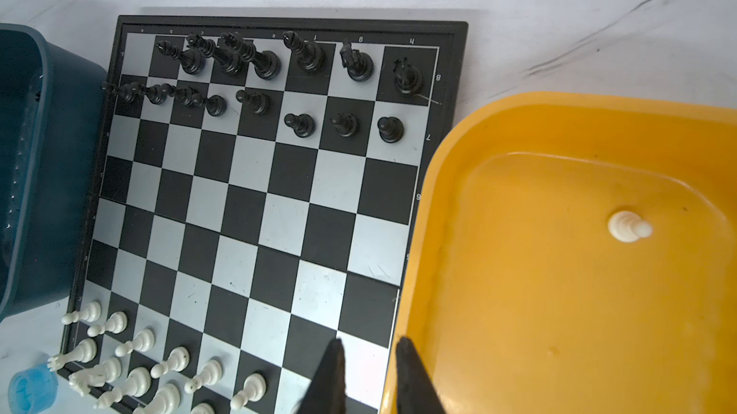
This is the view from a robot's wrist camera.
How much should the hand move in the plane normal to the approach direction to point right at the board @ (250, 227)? Left: 8.4 centimeters / down: 5.3 centimeters.
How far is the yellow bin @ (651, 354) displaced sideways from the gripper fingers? Right: 15.3 centimeters.
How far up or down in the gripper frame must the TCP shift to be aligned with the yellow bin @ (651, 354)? Down: 7.0 centimeters.
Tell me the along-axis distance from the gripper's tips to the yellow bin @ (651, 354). Approx. 4.8 centimeters.
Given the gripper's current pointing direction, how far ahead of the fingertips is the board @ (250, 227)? Approx. 13.4 centimeters.
